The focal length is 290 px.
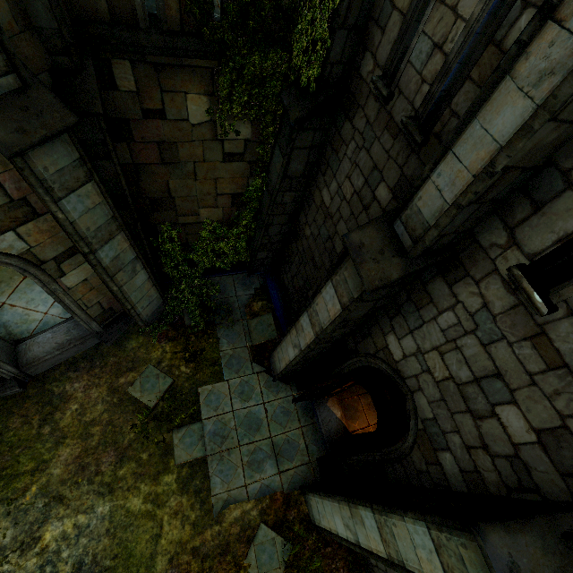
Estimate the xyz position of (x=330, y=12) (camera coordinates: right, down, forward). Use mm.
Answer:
(623, -3845, 4027)

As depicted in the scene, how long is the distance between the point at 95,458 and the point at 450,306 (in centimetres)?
792

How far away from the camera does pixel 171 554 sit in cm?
582

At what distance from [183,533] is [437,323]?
6.72 metres

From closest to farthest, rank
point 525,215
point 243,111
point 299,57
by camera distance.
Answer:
point 525,215 < point 299,57 < point 243,111

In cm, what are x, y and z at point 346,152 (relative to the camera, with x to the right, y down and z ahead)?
(106, -234, 500)

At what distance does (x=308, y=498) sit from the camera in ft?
20.8

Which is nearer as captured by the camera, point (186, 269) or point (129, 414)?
point (129, 414)

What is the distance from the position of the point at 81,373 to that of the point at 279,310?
550cm

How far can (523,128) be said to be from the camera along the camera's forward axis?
6.68 ft

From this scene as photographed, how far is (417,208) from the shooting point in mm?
3127

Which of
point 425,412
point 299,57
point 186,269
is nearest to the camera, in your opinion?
point 425,412

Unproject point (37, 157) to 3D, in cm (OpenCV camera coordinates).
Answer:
(-338, -175, 388)

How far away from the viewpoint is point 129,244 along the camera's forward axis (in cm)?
601

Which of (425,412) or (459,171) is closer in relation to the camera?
(459,171)

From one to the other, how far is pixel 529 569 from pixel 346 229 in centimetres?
454

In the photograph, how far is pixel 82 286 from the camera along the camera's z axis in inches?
248

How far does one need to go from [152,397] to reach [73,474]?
82.2 inches

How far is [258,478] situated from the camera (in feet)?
21.9

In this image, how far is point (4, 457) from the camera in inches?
242

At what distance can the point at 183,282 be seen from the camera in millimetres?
8594

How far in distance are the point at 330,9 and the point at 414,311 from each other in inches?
170

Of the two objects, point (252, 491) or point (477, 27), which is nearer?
point (477, 27)
